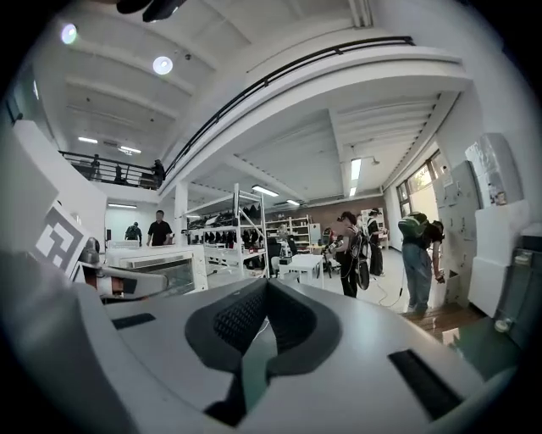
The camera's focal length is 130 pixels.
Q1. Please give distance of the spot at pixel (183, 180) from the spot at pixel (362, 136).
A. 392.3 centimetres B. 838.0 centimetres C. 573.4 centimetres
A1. A

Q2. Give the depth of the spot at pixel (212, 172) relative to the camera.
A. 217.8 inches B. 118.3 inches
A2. B

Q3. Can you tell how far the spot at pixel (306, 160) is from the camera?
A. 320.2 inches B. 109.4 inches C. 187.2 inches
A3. B

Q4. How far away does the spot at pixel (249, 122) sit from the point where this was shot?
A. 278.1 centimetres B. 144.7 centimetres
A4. B

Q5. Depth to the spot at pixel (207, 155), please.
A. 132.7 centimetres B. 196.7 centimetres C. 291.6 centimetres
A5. B

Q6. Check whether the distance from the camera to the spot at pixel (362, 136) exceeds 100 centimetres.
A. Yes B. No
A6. A

